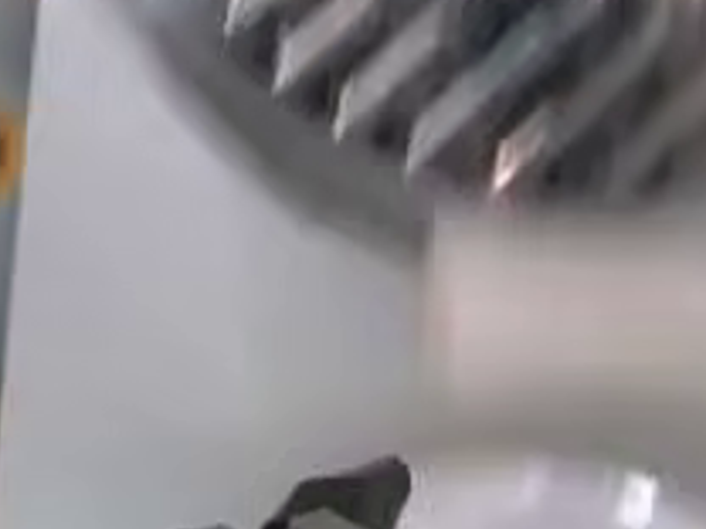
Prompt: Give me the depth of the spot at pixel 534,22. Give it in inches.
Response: 13.7 in

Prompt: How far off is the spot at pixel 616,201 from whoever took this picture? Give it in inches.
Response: 13.1 in

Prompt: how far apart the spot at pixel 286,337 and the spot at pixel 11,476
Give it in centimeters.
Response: 11.7 cm

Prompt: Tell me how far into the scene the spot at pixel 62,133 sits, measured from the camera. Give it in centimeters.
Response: 50.0 cm

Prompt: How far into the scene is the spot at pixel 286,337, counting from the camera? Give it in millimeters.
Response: 484 mm

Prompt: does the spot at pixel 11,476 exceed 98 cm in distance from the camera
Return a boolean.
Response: False

